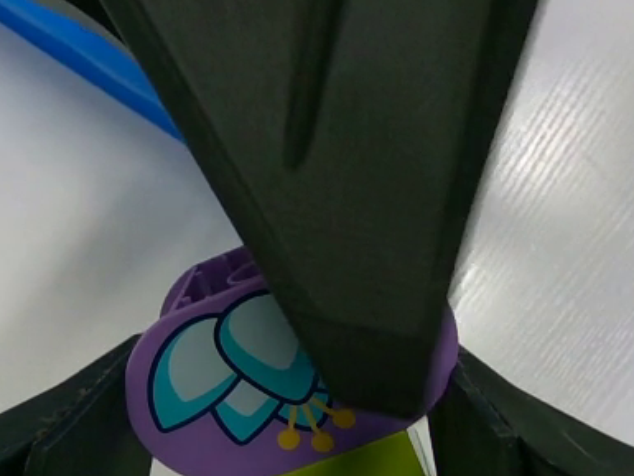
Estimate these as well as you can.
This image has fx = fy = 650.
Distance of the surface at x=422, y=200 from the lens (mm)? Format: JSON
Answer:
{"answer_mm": 78}
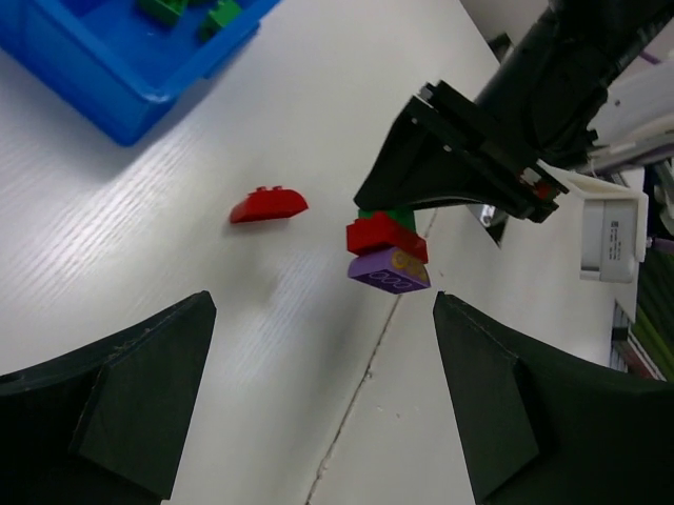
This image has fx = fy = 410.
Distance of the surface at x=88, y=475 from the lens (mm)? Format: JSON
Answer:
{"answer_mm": 77}
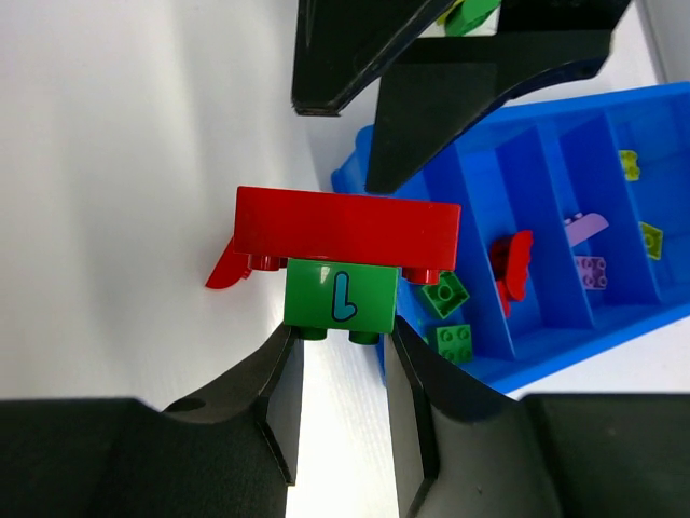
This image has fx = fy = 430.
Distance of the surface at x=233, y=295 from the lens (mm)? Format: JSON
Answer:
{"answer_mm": 320}
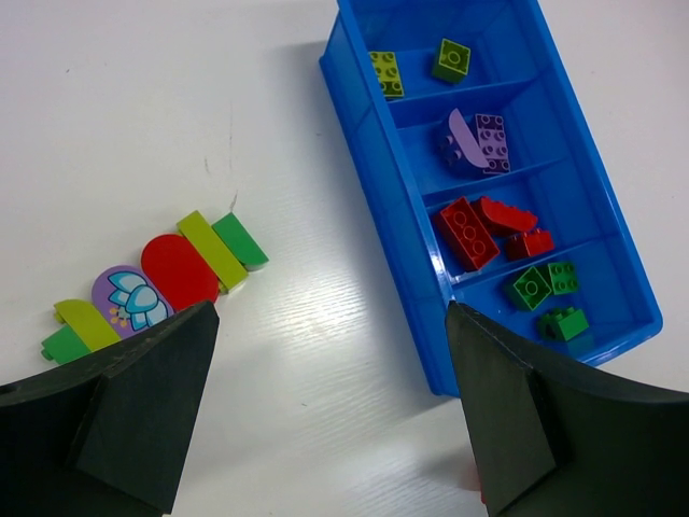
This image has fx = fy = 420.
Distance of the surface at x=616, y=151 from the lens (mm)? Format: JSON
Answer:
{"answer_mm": 501}
